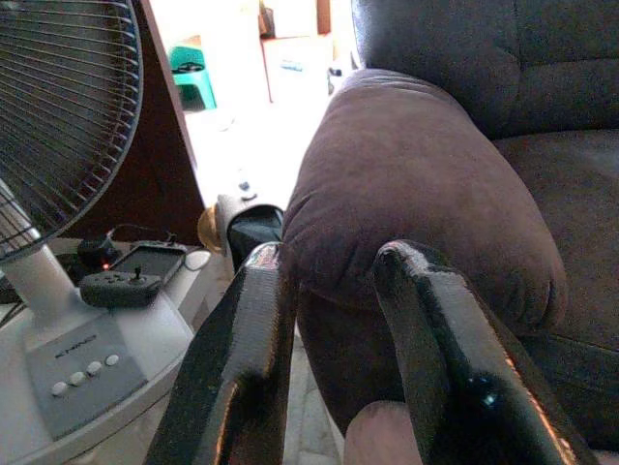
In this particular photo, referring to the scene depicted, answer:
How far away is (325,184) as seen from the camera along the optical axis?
37.2cm

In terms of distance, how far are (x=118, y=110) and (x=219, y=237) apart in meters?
0.756

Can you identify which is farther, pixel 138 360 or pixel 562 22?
pixel 562 22

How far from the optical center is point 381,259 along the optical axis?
10.3 centimetres

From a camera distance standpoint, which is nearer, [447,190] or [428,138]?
[447,190]

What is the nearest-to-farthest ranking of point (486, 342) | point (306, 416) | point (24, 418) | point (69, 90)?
point (486, 342), point (69, 90), point (24, 418), point (306, 416)

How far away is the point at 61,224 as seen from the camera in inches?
13.62

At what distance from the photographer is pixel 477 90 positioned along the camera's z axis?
70.6cm

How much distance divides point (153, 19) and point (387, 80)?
596mm

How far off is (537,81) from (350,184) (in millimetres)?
547

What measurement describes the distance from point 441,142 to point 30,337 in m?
0.539

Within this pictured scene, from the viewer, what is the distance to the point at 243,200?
1.019 metres

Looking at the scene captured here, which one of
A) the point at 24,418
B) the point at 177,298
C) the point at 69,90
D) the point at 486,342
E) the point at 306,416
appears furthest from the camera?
the point at 306,416

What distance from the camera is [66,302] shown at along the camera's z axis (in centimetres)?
50.0

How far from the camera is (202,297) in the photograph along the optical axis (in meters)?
0.661

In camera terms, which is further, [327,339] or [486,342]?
[327,339]

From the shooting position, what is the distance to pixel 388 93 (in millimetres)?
585

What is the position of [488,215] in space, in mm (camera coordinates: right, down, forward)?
(151, -14, 335)

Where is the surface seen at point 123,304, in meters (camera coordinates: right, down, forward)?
(-0.246, 0.094, 0.506)

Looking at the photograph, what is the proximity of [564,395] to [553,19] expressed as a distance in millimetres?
620

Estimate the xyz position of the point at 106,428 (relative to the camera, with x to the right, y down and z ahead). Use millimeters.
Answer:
(-220, 209, 416)

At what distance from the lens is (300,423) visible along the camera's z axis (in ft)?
2.549

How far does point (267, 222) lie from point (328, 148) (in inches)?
23.98
